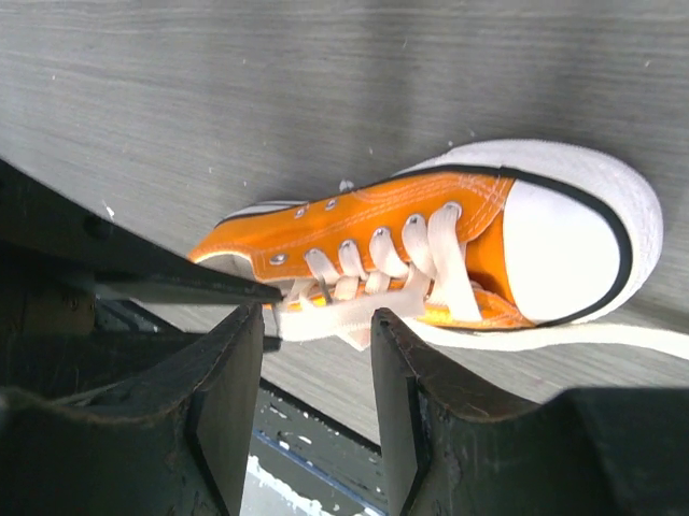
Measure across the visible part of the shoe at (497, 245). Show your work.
Real size ≈ 23.0 cm
Opposite edges: (198, 245), (661, 245)
Size in the image = 661 - 198 = 463 px
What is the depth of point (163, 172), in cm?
37.0
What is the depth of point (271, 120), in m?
0.28
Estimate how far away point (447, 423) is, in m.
0.06
